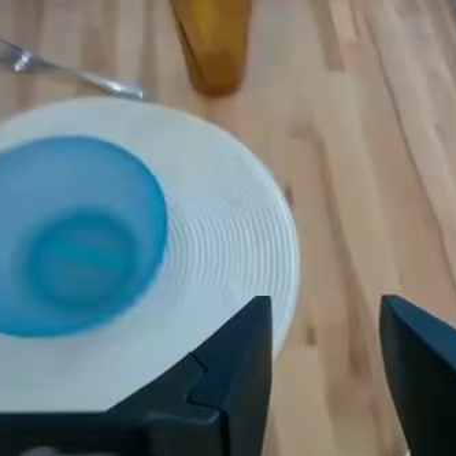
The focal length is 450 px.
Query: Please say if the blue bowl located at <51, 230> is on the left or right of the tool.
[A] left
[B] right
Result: [A]
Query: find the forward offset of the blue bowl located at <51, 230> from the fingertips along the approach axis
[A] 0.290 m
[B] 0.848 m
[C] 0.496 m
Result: [A]
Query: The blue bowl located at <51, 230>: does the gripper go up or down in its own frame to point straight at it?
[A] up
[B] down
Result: [B]
